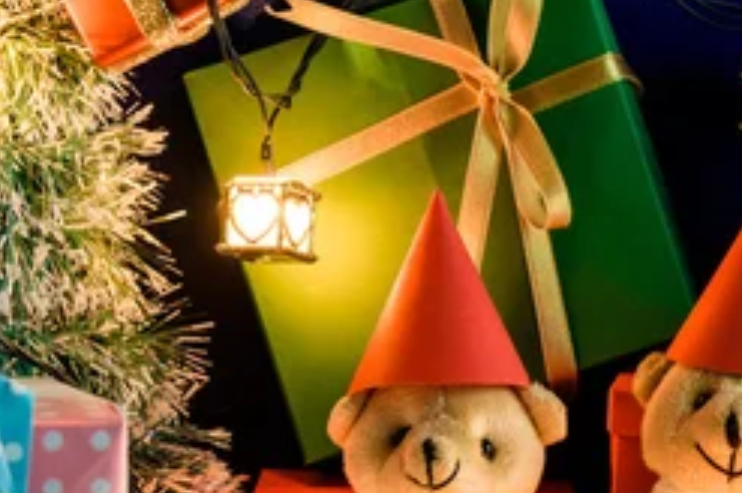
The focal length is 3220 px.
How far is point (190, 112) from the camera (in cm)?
104.9
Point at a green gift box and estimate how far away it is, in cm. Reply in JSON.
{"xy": [419, 160], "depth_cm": 100.4}
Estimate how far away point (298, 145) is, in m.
1.005
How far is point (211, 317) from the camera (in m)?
1.055
